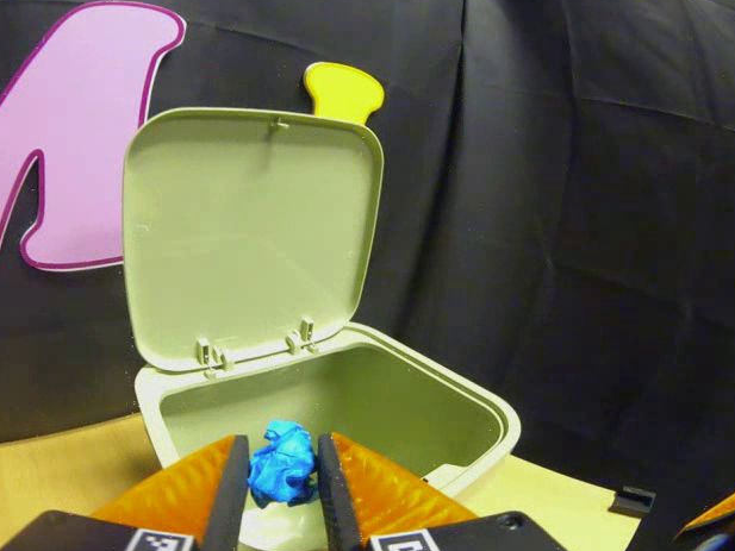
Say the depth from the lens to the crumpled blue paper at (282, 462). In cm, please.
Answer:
12.3 cm
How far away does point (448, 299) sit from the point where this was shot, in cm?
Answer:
84.1 cm
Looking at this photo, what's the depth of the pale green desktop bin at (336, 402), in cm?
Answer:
35.0 cm
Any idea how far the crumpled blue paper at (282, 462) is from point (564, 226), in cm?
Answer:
74.7 cm
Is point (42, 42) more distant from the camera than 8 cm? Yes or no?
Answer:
yes
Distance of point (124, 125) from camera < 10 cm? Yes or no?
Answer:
no
